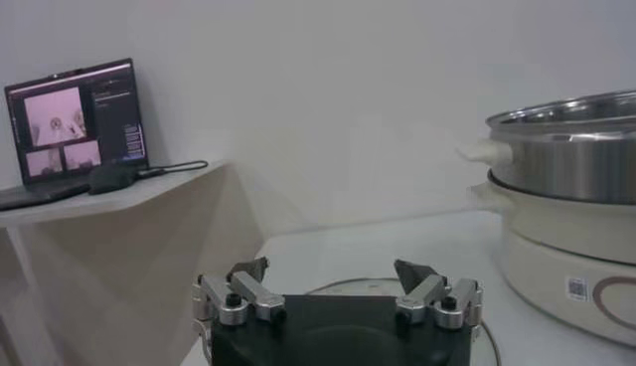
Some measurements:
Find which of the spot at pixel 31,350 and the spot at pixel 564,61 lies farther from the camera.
The spot at pixel 31,350.
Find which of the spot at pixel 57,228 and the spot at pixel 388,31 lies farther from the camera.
The spot at pixel 57,228.
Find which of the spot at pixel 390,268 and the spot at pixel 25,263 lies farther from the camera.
The spot at pixel 25,263.
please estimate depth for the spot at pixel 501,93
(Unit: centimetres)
65.4 centimeters.
